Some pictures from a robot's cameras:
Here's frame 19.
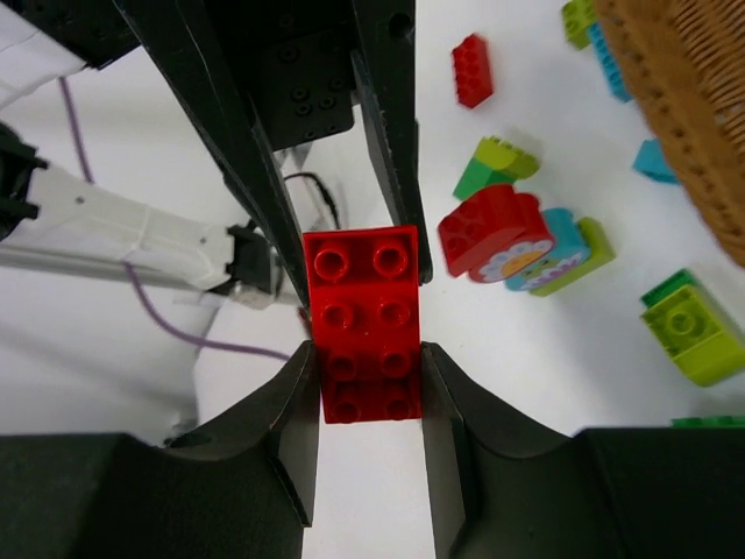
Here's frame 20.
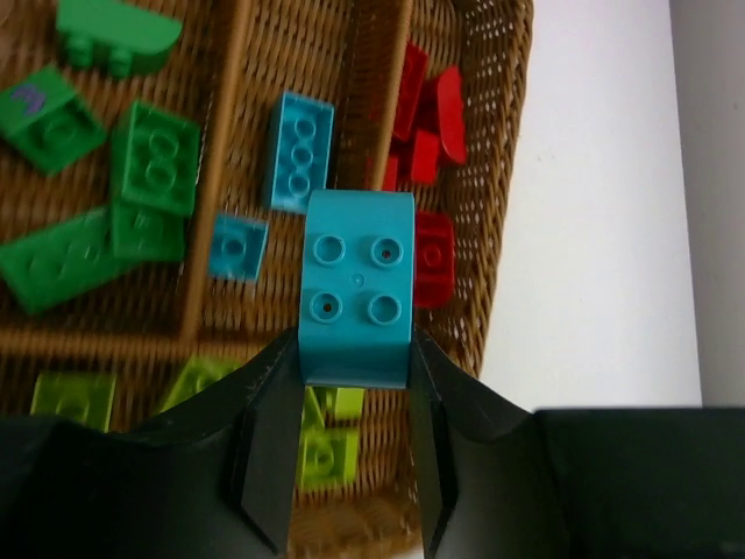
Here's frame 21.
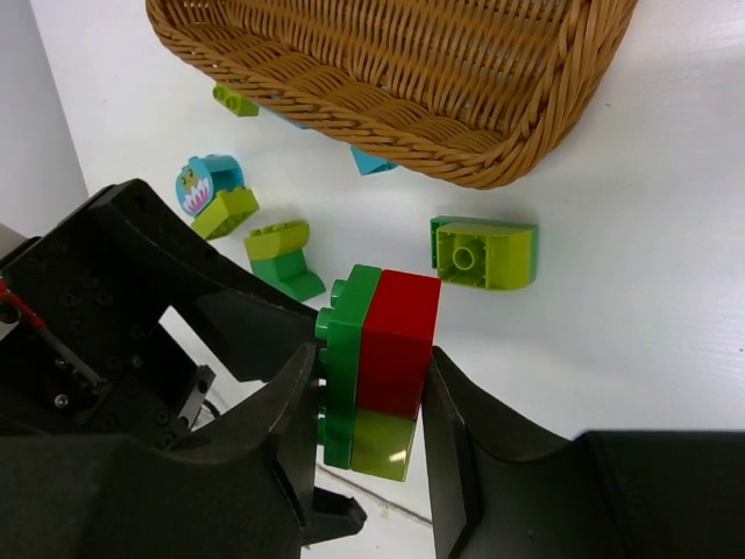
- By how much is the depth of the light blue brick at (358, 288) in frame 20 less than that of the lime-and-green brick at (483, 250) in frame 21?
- 11.8 cm
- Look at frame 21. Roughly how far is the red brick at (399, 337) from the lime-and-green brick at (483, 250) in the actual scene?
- Approx. 14.0 cm
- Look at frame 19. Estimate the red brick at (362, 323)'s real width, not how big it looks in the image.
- Approx. 3.1 cm
